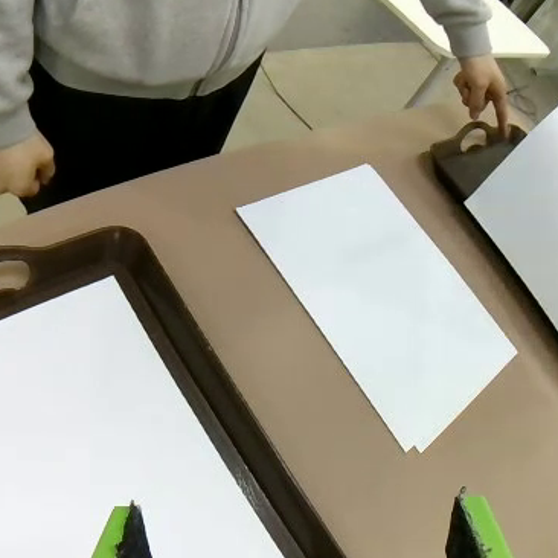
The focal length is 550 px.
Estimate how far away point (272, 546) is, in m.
0.419
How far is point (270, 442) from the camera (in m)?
0.462
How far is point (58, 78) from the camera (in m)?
0.540
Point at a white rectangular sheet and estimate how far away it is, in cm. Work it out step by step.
Pixel: (423, 346)
Edges: (307, 184), (464, 406)
Apparent span = sqrt((464 - 307)^2 + (406 - 184)^2) = 272 px
Actual span: about 30.0 cm
Depth = focal length * actual span / apparent span = 550 * 30.0 / 272 = 60.7 cm
